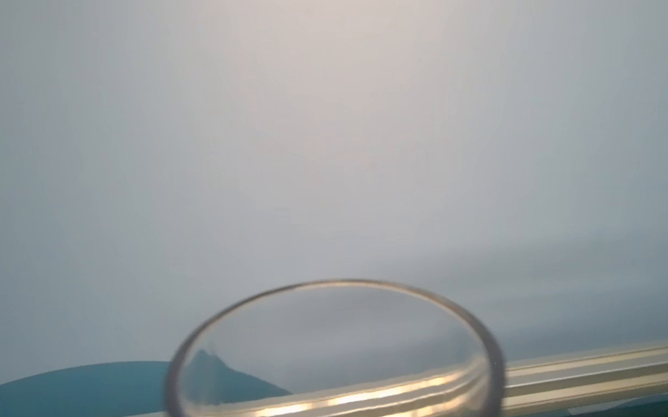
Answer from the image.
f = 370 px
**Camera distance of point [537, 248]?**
From where the picture was taken, point [537, 248] is about 295 millimeters away.

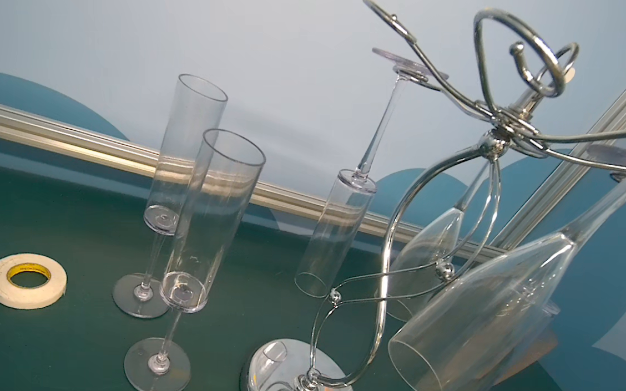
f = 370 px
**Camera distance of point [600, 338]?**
From where the picture was taken, point [600, 338] is about 762 millimeters away.

